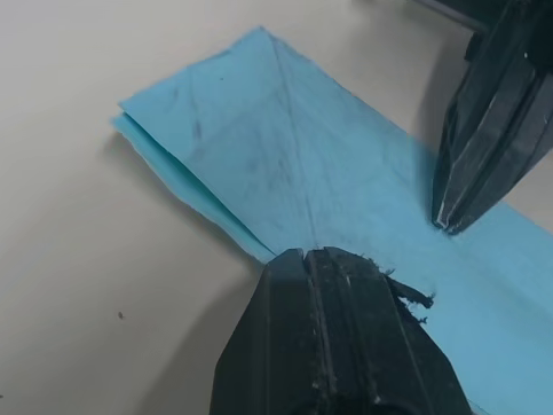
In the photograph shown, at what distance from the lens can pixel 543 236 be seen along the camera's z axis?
0.453 feet

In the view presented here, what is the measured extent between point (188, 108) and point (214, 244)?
38 mm

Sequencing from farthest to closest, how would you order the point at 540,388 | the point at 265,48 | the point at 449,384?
the point at 265,48, the point at 540,388, the point at 449,384

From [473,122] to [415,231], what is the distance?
35 mm

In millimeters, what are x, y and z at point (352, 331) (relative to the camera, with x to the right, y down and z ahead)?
(11, 17, 63)

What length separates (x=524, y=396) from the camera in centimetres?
10.1

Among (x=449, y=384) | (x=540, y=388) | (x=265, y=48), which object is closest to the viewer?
(x=449, y=384)

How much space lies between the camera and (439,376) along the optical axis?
2.39 inches

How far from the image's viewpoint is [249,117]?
127 millimetres

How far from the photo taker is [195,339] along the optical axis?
9.8 cm

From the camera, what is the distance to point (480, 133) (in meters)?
0.125

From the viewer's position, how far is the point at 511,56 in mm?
131

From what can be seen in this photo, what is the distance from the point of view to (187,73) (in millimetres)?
129

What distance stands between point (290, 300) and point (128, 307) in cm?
4.7

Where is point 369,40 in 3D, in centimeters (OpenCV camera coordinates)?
(3.5, -6.3, 17.2)

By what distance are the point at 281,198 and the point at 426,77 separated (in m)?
0.089

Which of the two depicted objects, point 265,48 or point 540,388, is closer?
point 540,388

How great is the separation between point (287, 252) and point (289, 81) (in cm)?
7.1

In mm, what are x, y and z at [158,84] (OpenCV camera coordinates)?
(-32, -33, 124)

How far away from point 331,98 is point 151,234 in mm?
71

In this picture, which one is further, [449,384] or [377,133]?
[377,133]

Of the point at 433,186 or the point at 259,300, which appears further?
the point at 433,186

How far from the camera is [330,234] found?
4.57 inches
